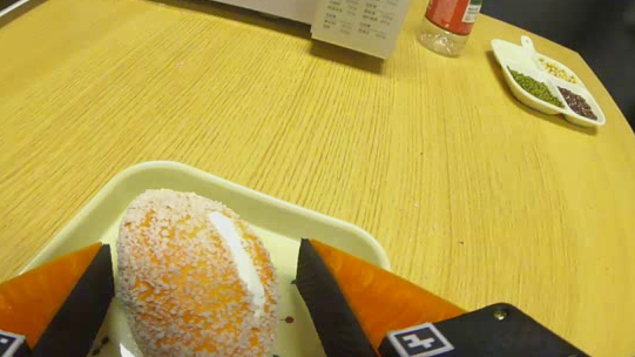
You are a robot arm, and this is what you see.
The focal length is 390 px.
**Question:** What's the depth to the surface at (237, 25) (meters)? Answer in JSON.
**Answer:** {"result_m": 0.336}

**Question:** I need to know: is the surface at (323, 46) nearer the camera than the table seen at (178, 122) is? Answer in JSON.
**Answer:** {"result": false}

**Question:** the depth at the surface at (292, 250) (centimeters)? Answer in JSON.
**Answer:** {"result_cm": 19.9}

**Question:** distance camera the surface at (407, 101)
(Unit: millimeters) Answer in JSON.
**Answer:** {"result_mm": 321}

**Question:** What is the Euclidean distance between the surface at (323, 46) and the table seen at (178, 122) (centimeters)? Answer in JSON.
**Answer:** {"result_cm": 18.2}

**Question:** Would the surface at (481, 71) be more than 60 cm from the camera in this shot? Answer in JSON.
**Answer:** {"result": false}

